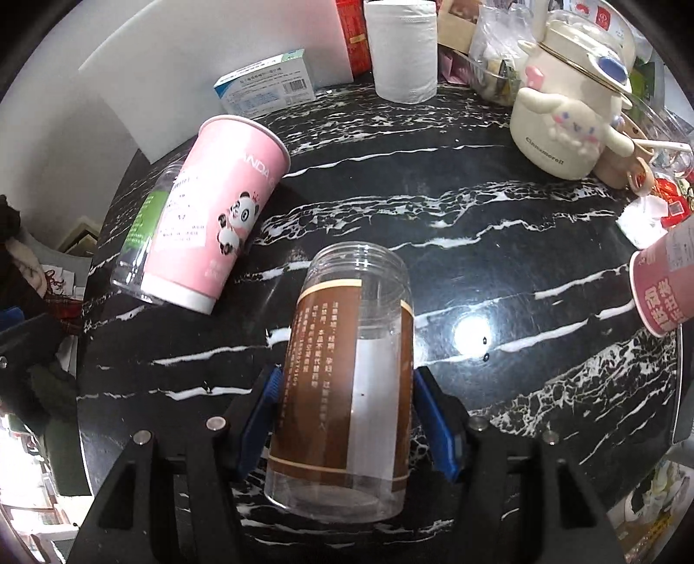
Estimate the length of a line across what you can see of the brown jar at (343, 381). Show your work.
Real size ≈ 5.3 cm
Opposite edges: (283, 373), (412, 392)
Size in pixels = √((412 − 283)² + (392 − 373)²) = 130 px
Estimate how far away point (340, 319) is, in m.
0.104
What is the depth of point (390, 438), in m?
0.090
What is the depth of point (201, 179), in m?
0.146
